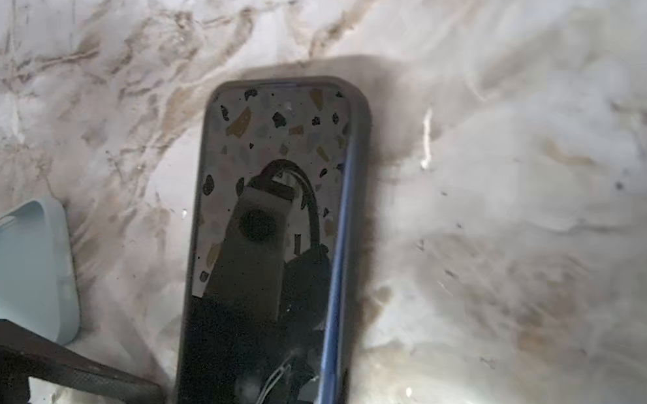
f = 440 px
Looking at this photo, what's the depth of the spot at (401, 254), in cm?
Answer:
14.4 centimeters
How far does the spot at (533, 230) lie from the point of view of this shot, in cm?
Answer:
12.5 centimeters
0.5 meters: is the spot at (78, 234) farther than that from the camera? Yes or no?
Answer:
no
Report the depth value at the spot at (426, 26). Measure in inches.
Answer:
5.6 inches
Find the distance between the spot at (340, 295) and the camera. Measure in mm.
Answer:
145 millimeters
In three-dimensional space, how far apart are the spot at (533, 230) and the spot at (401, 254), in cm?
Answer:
4.0 centimeters
